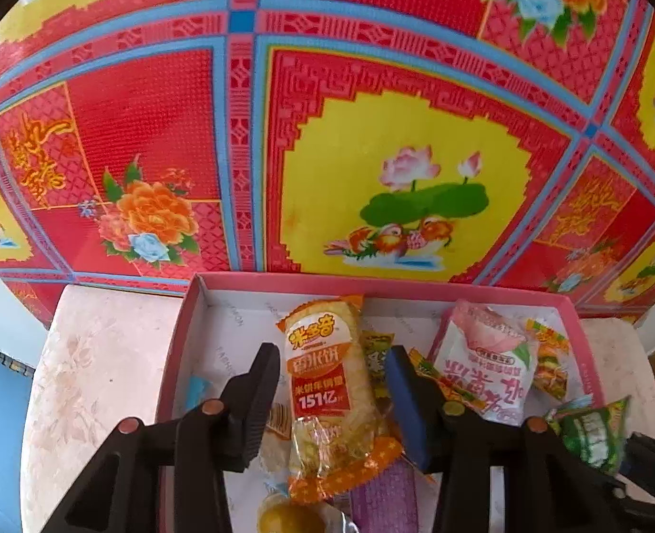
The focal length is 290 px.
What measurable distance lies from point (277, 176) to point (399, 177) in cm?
4.9

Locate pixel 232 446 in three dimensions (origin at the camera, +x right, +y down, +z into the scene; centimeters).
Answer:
(-2.5, 4.7, 6.3)

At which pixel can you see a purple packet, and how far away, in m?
(383,509), 0.097 m

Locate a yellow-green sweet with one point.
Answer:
[290,526]

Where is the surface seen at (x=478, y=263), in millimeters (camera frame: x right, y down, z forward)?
(89, -2, 156)

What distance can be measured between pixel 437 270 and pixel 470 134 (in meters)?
0.09

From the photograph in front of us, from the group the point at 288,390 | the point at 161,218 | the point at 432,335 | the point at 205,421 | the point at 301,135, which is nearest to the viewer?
the point at 205,421

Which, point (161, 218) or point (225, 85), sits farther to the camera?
point (161, 218)

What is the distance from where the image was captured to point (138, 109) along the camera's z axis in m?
0.08

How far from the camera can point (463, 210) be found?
4.92 inches

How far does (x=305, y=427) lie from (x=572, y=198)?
0.581 ft

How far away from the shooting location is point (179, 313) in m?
0.13

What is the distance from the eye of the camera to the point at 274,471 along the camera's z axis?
100 mm

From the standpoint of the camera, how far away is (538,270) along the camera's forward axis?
16.2cm

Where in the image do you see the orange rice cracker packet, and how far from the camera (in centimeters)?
(324, 380), 12.1 centimeters

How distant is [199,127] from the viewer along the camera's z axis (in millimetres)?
90

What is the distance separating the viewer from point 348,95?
0.279 feet

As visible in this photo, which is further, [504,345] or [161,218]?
[504,345]

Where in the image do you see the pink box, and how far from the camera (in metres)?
(295, 281), 0.158 metres

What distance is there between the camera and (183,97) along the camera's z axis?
0.261 feet

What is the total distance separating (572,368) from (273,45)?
268 mm
